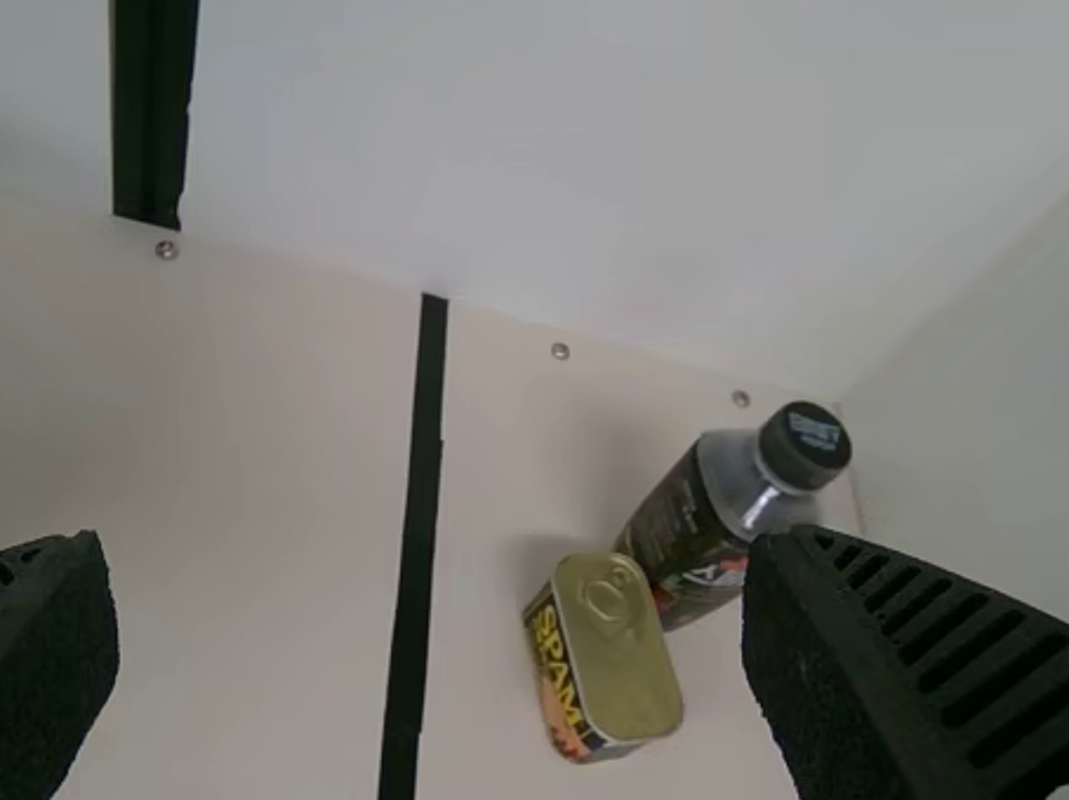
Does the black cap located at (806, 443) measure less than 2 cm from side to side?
no
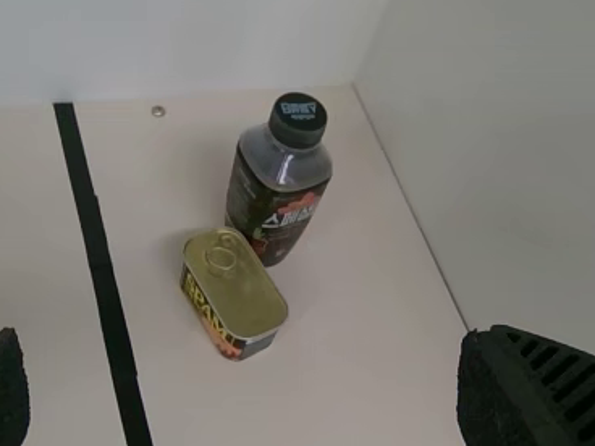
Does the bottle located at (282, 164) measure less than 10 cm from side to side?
yes
